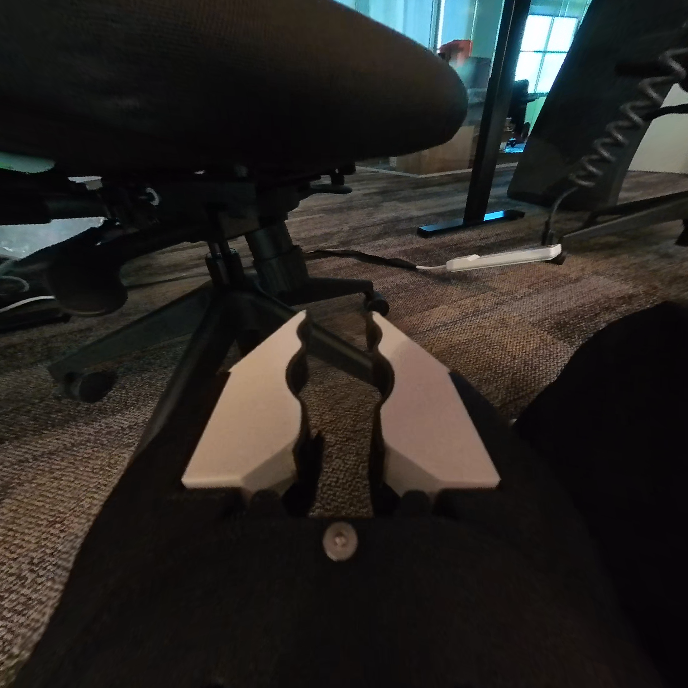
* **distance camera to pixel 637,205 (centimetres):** 96
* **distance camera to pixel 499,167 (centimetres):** 295
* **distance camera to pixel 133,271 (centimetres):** 114
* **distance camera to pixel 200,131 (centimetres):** 16
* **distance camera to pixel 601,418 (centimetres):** 23
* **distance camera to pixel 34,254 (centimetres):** 27
